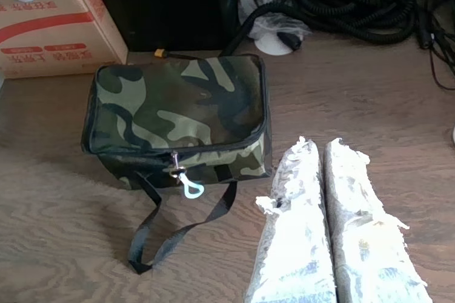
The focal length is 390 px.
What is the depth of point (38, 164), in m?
0.843
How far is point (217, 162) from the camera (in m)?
0.672
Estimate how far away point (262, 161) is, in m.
0.720
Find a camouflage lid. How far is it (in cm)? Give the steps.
Location: (173, 104)
Edges: (87, 113), (265, 95)
Size in the image = sqrt((265 - 87)**2 + (113 - 95)**2) = 179 px
True size ~ 30.9 cm
Distance from the camera = focal length * true size / size in the image = 390 * 30.9 / 179 = 67.3 cm
